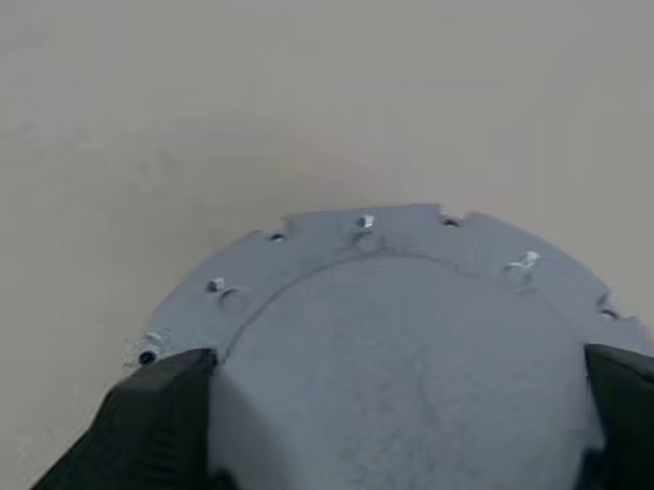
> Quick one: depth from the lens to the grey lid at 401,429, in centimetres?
8.8 centimetres
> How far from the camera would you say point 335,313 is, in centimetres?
10.0 centimetres
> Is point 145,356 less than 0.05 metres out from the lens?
No
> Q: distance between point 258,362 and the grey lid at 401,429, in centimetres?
2.3 centimetres
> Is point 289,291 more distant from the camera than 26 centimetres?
No
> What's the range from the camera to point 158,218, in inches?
7.1 inches
